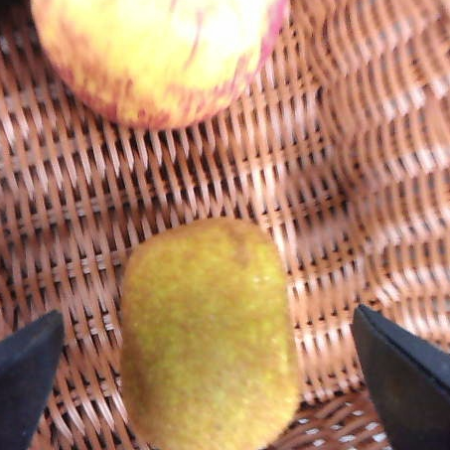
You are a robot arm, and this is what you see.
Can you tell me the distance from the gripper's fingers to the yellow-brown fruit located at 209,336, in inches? Estimated at 0.3 inches.
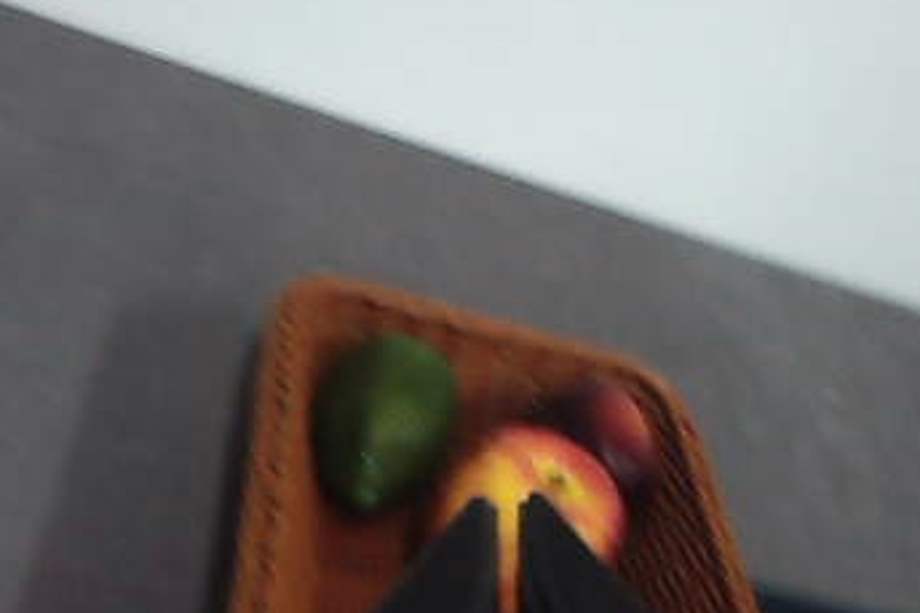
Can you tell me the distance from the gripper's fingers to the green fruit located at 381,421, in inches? Estimated at 13.5 inches.
